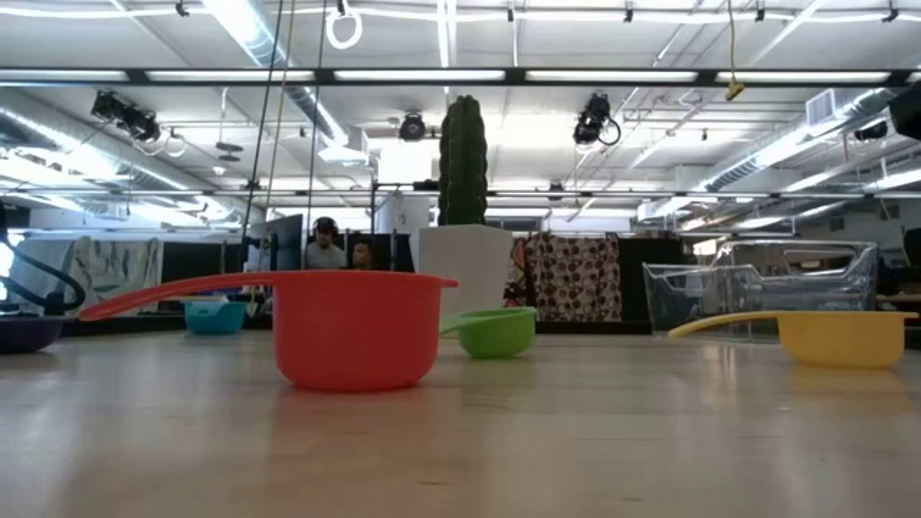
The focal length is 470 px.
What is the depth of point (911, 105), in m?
0.188
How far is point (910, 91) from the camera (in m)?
0.190
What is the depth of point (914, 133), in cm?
18.8
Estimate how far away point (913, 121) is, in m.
0.186
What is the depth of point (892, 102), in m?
0.196
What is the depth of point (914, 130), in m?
0.187
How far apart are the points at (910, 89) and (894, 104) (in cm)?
0.7
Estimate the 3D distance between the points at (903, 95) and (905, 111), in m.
0.008
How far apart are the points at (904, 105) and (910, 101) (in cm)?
0.2
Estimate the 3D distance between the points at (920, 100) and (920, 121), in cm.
1.0
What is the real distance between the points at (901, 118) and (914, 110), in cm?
0.5
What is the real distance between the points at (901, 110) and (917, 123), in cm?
1.1
